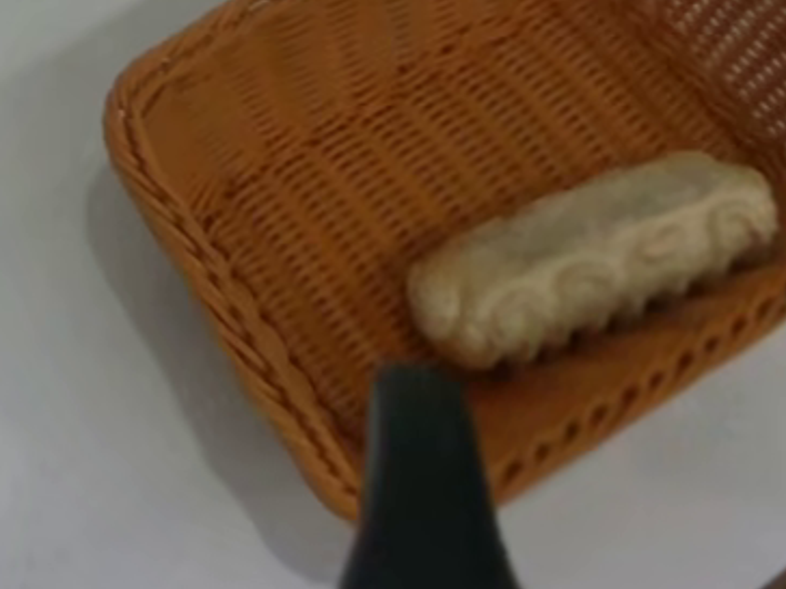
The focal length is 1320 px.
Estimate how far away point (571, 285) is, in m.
0.487
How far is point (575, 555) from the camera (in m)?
0.514
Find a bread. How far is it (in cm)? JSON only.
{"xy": [594, 262], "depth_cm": 49.0}
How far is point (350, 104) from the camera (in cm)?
57.2
